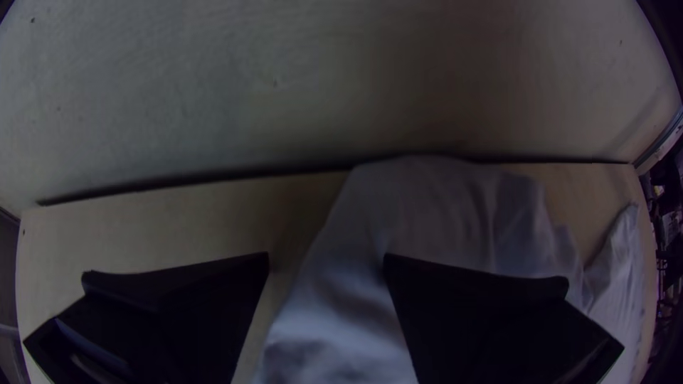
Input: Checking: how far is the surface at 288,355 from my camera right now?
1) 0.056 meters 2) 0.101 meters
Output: 2
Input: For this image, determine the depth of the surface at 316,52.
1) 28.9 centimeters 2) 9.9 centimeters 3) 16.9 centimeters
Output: 2
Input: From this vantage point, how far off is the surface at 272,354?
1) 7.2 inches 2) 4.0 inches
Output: 2
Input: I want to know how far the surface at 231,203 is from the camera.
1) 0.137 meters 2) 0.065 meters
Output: 1
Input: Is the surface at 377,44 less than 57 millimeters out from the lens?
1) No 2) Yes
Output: 1
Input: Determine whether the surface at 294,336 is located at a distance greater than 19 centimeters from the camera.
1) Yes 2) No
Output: 2
